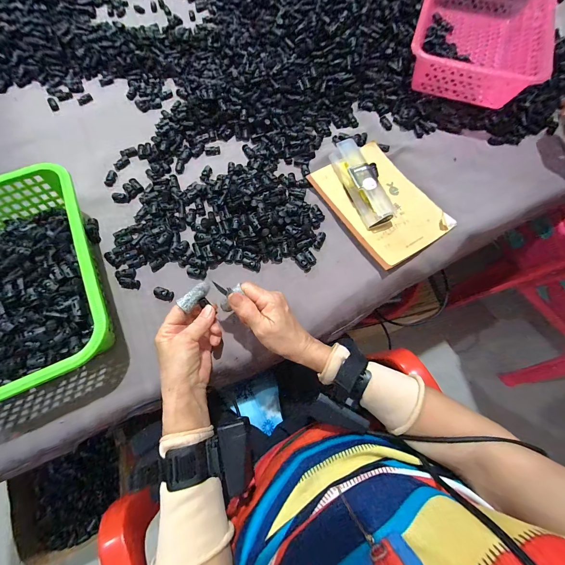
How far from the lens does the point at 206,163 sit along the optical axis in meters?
0.490

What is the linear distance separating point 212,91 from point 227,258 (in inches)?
13.02

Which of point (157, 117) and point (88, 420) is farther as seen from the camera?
point (157, 117)

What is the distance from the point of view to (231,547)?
28.7 cm

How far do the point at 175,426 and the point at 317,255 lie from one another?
0.292m

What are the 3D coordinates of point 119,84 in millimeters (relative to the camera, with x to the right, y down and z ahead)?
(-332, -402, 553)

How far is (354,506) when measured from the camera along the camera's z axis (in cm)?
25.0

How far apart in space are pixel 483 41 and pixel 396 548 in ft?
2.703

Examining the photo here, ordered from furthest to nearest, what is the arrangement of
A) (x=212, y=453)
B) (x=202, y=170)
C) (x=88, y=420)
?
(x=202, y=170) > (x=88, y=420) > (x=212, y=453)

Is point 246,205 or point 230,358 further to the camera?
point 246,205

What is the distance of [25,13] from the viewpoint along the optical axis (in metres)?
0.551

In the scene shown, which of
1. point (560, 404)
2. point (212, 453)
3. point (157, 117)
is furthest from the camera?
point (560, 404)

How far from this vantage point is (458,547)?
7.49 inches

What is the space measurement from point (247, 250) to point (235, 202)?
0.279ft

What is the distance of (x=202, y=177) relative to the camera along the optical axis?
0.474 meters

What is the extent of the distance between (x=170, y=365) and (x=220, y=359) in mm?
79

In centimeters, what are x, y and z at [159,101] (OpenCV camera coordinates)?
(-24.3, -35.7, 53.9)

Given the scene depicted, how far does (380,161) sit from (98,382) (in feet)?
1.788

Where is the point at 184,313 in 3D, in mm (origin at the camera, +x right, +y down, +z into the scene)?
(-122, 38, 340)

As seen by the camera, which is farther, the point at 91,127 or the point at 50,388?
the point at 91,127

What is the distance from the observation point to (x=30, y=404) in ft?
1.140

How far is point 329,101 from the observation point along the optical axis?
523 mm

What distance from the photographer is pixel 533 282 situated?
0.646 meters
